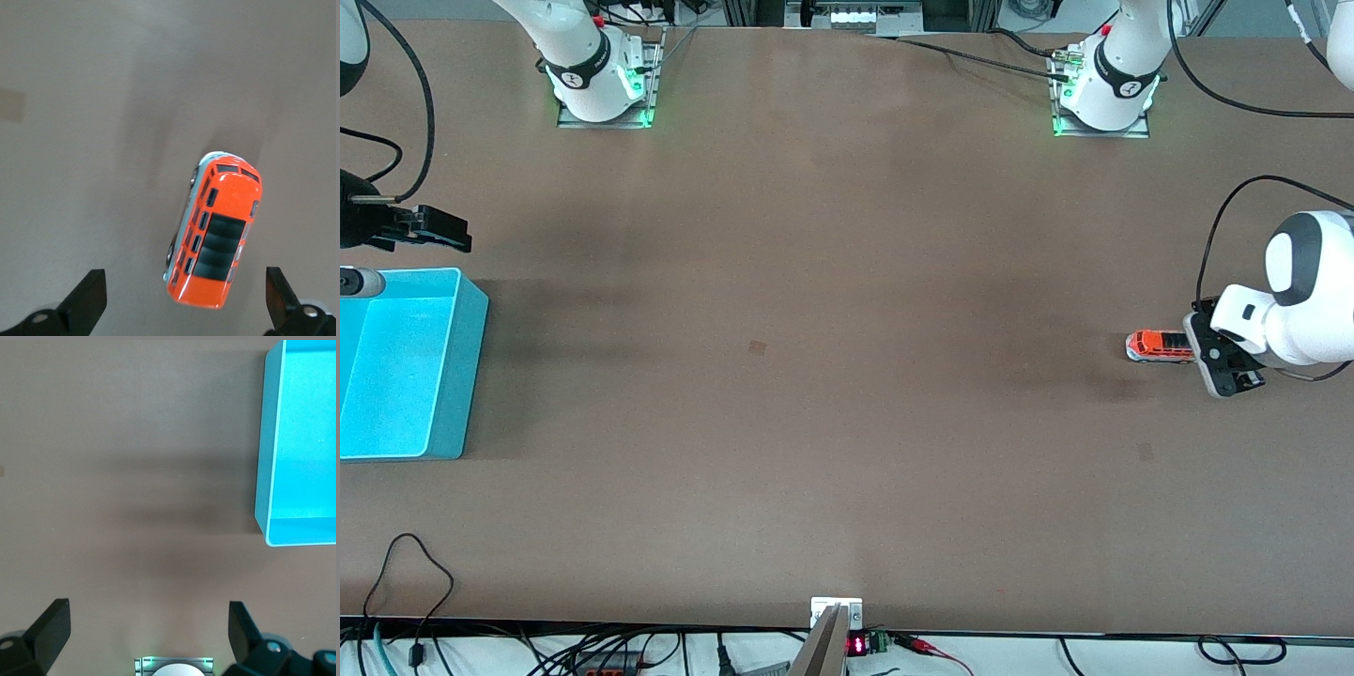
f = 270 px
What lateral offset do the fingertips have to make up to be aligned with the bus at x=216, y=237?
0.019 m to the right
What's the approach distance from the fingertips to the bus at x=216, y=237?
around 0.032 m
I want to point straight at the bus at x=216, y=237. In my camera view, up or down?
up
